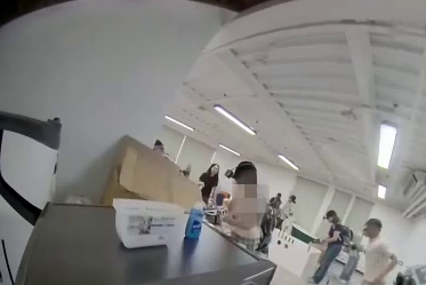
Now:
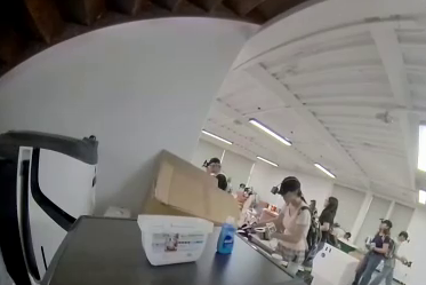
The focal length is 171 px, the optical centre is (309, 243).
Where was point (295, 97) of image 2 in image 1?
[263, 87]
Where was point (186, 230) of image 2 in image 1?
[159, 214]
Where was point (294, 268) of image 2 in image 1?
[253, 252]
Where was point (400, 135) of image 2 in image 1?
[362, 132]
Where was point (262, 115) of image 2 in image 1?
[227, 102]
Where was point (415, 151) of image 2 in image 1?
[375, 148]
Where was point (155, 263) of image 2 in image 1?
[129, 246]
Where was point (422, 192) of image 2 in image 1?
[381, 188]
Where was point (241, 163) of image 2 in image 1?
[201, 150]
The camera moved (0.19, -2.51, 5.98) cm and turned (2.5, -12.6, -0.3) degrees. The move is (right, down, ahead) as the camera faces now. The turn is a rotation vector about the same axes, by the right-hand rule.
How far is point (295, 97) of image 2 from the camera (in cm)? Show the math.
In image 1: (263, 87)
Lens distortion: too large to triangulate
Depth by eye ≈ 227.2 cm
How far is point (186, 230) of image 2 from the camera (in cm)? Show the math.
In image 1: (159, 214)
Lens distortion: too large to triangulate
Depth by eye ≈ 33.2 cm
